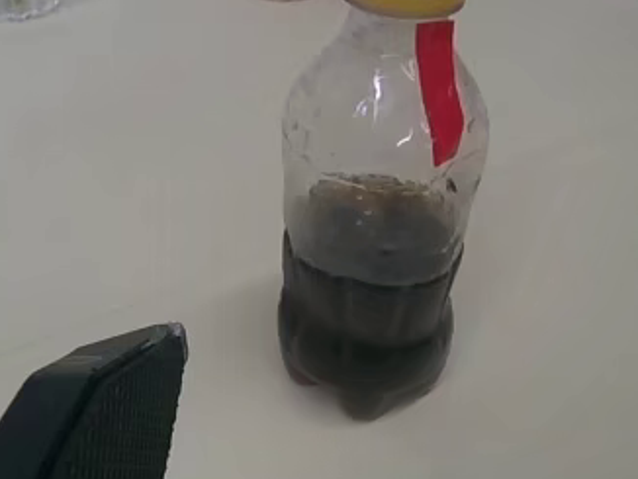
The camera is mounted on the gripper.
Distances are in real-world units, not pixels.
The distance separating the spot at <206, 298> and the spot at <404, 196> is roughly 4.9 in.
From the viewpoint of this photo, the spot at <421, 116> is 8.0 in away.
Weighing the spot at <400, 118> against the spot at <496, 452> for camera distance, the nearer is the spot at <400, 118>.
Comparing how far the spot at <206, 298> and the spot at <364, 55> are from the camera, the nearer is the spot at <364, 55>.
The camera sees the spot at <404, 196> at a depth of 8.5 in.
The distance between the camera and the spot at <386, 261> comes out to 8.9 in.
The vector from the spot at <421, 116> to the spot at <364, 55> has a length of 0.8 in.
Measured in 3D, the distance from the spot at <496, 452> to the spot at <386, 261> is 3.3 in.
